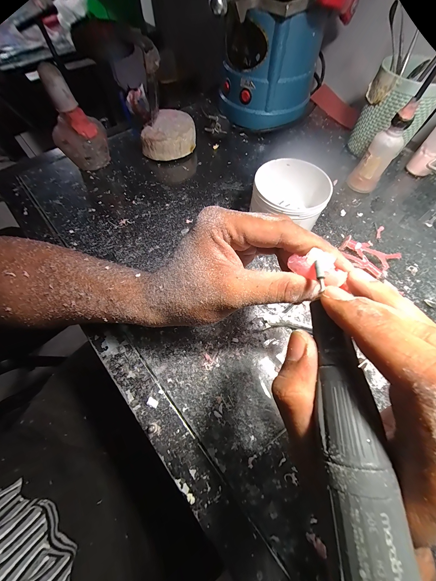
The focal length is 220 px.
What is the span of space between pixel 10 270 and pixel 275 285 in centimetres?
23.5

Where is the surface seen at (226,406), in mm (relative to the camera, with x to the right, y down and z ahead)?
(8, 111, 209)

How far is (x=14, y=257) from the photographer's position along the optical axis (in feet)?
0.67

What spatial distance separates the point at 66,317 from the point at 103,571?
9.91 inches

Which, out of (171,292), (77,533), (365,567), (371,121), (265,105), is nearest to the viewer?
(365,567)

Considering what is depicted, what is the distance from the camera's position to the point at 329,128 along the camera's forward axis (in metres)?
0.41

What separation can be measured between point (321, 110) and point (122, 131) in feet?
1.24

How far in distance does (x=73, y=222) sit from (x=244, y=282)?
299 mm

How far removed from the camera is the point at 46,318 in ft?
0.67

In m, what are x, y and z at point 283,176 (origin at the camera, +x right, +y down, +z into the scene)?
(0.087, -0.150, 0.292)

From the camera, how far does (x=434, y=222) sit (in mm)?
320

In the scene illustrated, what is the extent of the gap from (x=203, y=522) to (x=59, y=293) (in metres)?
0.22

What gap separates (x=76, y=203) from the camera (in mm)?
335

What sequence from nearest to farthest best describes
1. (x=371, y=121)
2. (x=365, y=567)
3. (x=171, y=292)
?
1. (x=365, y=567)
2. (x=171, y=292)
3. (x=371, y=121)

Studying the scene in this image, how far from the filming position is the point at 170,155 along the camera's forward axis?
367 millimetres

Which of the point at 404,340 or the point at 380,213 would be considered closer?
the point at 404,340

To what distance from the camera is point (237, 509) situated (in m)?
0.18

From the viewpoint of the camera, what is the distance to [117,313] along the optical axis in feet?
0.60

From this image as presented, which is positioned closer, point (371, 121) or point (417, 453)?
point (417, 453)

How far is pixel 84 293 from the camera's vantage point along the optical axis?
0.19 meters

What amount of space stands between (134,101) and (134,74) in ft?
0.20

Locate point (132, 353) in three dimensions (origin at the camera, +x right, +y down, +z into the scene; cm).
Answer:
(-9.1, 6.7, 23.4)

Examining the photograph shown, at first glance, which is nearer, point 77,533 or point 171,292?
point 171,292
